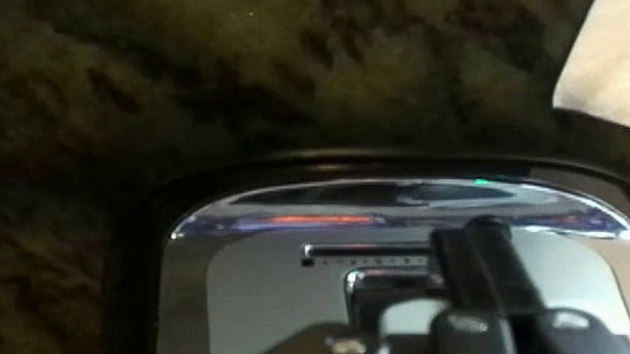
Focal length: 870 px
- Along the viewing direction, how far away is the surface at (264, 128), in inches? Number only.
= 10.9
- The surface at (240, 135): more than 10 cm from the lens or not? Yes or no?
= yes
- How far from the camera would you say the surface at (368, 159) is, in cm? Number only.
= 25.0
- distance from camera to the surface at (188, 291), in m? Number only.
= 0.217
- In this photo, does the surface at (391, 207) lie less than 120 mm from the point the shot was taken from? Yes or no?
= no
